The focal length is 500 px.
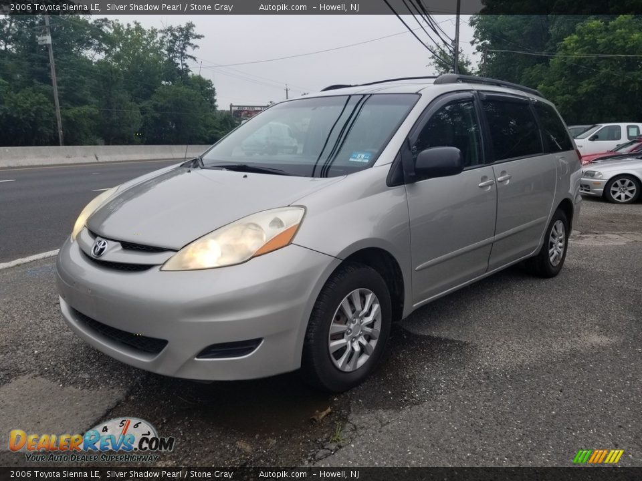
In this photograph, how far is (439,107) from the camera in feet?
11.2

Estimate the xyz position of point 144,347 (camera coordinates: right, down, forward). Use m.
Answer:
(-0.84, 0.51, 2.40)

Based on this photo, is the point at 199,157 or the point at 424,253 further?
the point at 199,157

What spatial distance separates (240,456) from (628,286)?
158 inches

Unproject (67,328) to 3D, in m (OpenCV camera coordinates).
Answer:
(-1.75, 0.61, 3.48)

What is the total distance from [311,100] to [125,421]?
8.39ft

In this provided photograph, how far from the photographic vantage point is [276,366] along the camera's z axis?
2389 millimetres

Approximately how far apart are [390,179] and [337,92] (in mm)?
1206

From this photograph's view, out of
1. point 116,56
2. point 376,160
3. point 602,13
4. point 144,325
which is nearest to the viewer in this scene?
point 144,325

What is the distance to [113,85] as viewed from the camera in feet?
157

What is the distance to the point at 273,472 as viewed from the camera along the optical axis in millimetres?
2137

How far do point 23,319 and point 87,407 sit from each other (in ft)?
4.72

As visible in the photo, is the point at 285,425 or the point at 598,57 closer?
the point at 285,425

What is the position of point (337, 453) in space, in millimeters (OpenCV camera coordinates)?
(73, 951, 2252)

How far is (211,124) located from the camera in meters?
60.5

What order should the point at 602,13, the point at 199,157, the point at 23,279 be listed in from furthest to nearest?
the point at 602,13
the point at 23,279
the point at 199,157

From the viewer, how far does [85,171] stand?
54.9 feet

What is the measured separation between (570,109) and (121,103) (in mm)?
39363

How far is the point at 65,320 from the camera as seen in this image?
280 centimetres

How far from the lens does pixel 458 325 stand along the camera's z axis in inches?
145

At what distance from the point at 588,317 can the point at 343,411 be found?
234 cm

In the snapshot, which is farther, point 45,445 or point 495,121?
point 495,121

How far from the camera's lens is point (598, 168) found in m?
10.5
